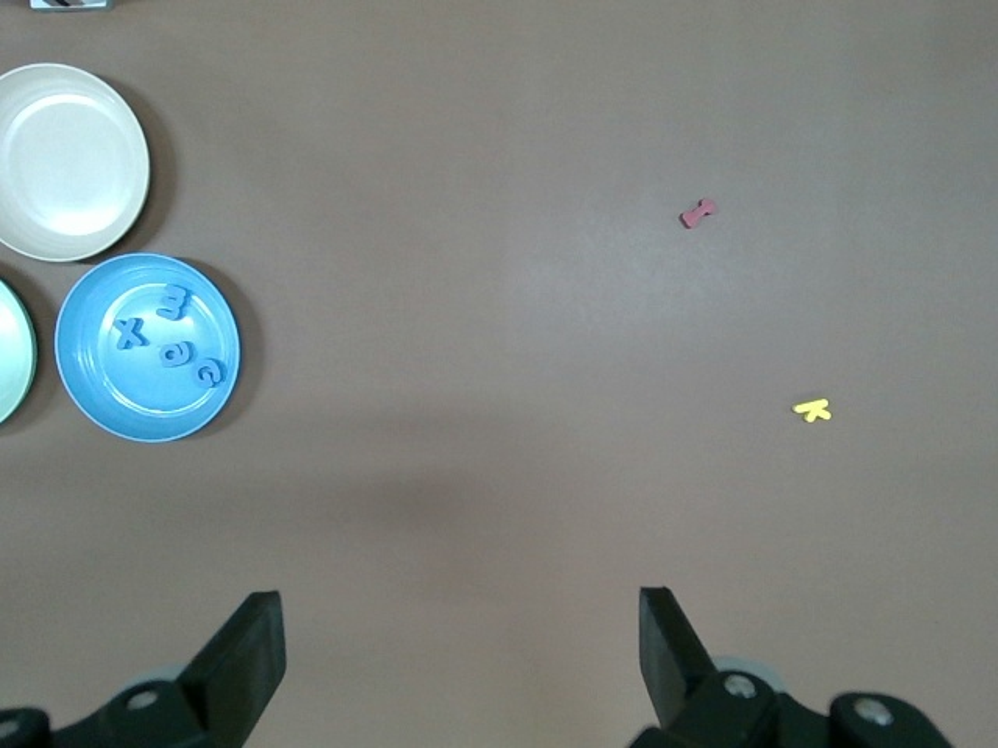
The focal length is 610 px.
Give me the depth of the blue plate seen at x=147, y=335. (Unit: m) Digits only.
0.649
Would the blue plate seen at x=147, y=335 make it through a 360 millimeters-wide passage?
yes
